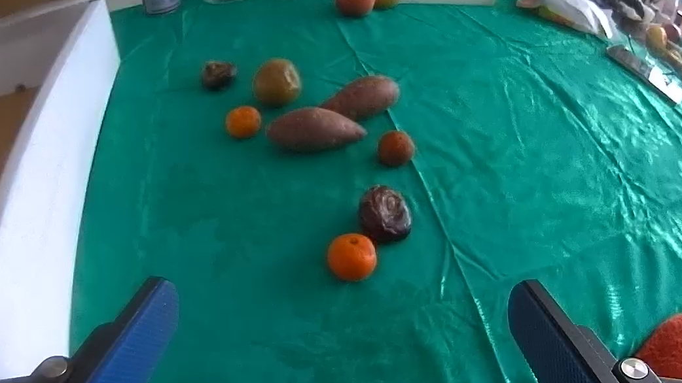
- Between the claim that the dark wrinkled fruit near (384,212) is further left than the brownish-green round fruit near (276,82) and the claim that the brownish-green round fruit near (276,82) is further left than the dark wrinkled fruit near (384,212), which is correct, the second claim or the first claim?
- the second claim
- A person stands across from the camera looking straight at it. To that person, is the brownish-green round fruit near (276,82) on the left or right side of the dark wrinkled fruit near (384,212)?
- right
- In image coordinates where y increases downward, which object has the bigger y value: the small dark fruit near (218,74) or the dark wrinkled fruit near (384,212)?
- the dark wrinkled fruit
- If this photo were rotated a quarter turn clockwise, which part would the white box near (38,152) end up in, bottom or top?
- top
